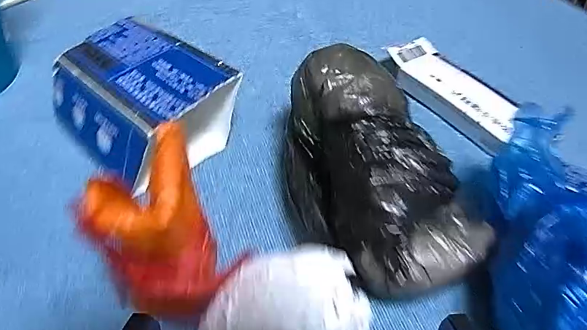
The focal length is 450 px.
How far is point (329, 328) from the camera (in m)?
0.13
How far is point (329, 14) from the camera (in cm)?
34.0
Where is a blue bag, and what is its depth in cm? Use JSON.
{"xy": [566, 278], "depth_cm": 12.8}
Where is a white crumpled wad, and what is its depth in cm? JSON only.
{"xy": [283, 323], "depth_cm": 12.8}
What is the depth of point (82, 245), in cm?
18.2
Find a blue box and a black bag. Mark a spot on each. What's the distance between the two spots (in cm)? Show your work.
Blue box: pixel (144, 96), depth ≈ 19.1 cm
Black bag: pixel (370, 169), depth ≈ 17.3 cm
Difference in the image plane ≈ 10.3 cm
Depth difference = 19.1 - 17.3 = 1.8 cm
Total distance = √(difference in the image plane² + depth difference²) = √(10.3² + 1.8²) = 10.5 cm
